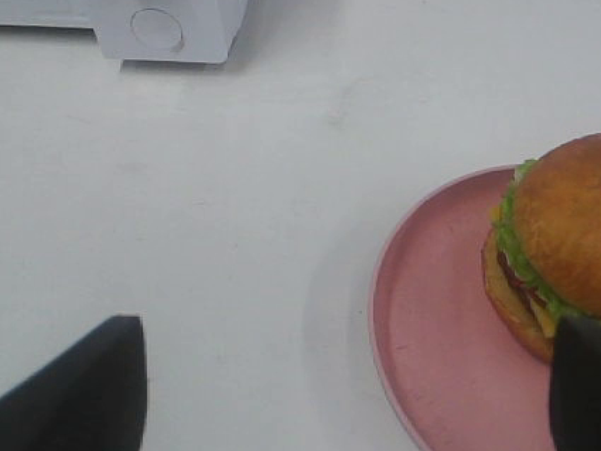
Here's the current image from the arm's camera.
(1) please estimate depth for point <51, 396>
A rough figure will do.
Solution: 0.09 meters
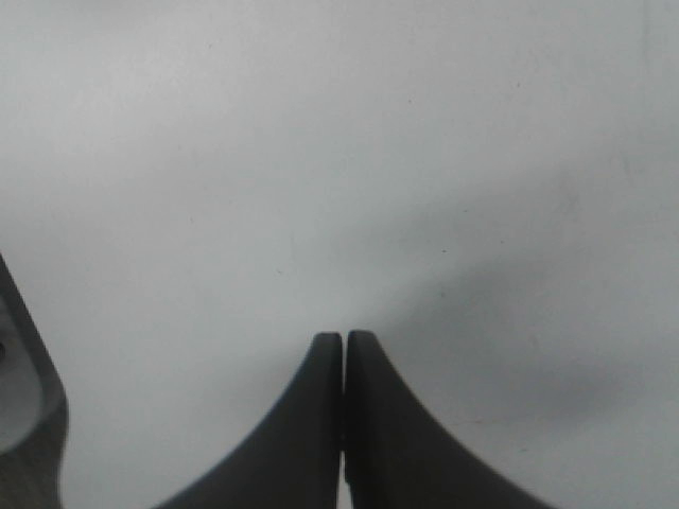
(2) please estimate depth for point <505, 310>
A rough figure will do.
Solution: 0.22 meters
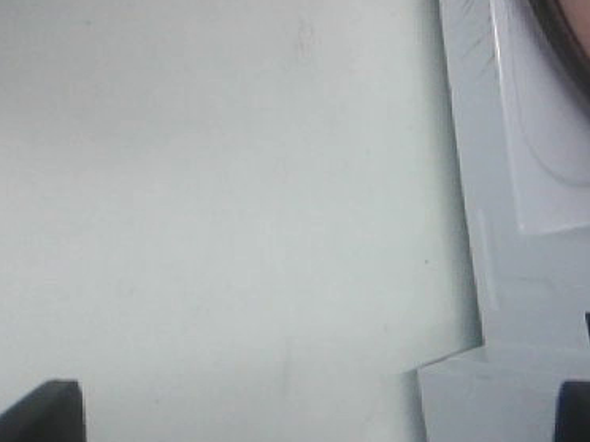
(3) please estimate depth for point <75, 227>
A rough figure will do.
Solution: 0.26 meters
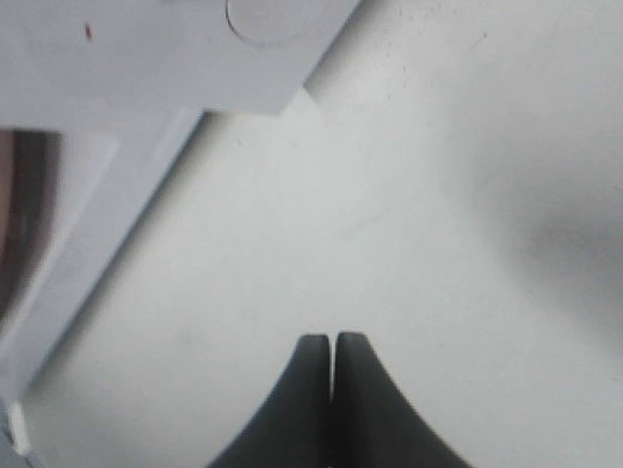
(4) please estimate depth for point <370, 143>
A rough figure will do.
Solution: 0.20 meters
